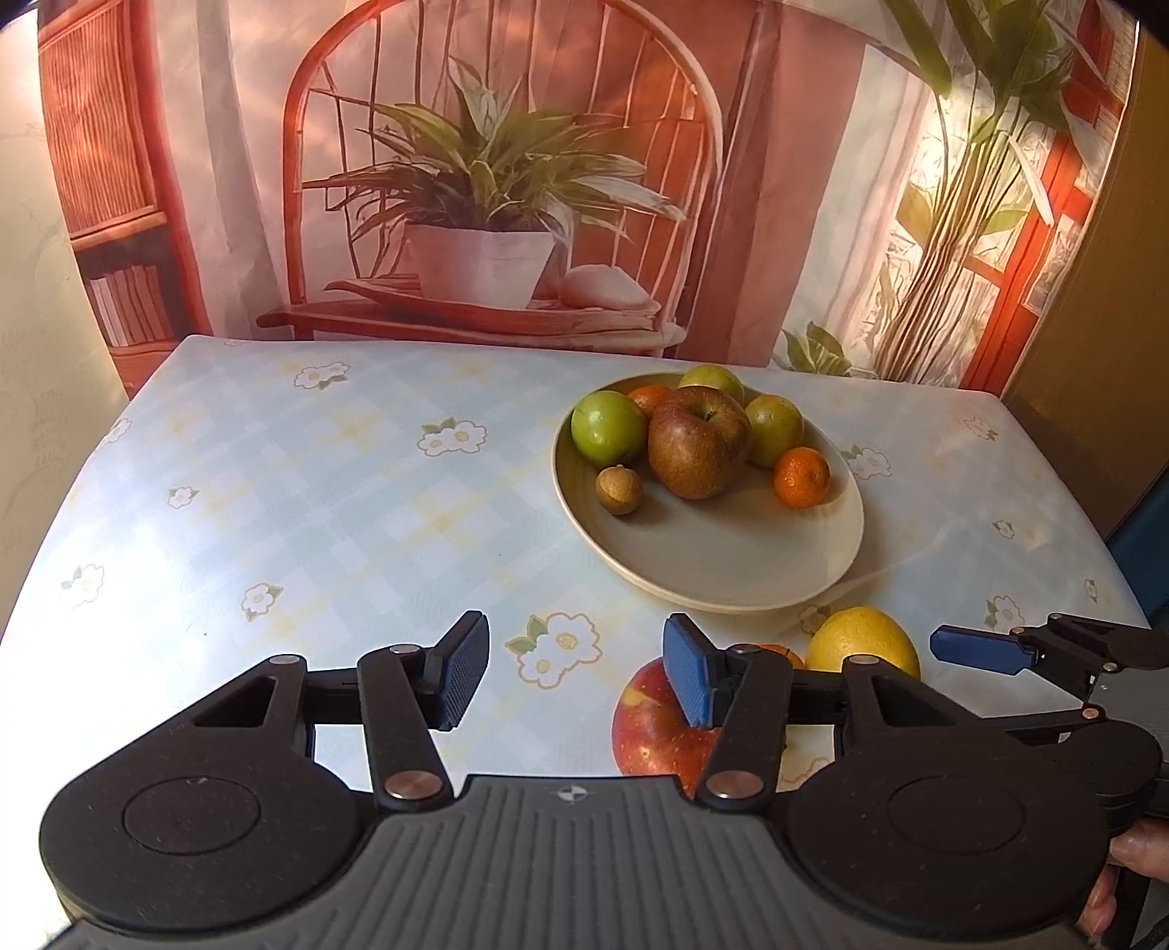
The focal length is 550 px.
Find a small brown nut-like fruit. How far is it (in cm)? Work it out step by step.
Location: (619, 486)
Endpoints: (612, 466), (628, 513)
Span in the image = sqrt((628 - 612)^2 + (513 - 466)^2) = 50 px
Real span: about 2.8 cm
Depth = focal length * real span / span in the image = 550 * 2.8 / 50 = 30.8 cm
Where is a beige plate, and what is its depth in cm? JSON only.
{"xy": [736, 552], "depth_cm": 30.3}
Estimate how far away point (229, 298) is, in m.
0.484
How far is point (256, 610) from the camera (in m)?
0.252
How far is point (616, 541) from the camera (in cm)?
30.0
